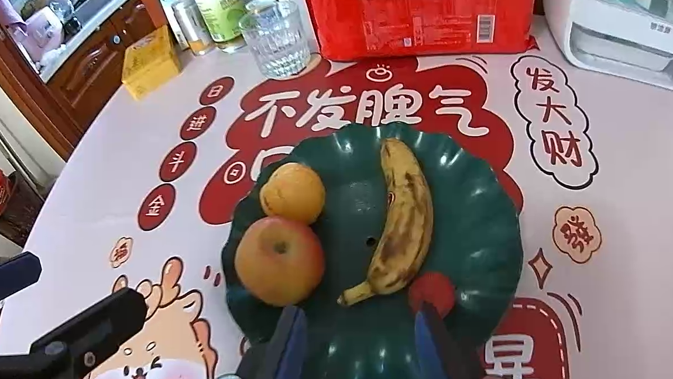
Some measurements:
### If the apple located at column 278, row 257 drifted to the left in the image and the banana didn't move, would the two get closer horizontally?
No.

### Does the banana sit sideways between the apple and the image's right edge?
Yes.

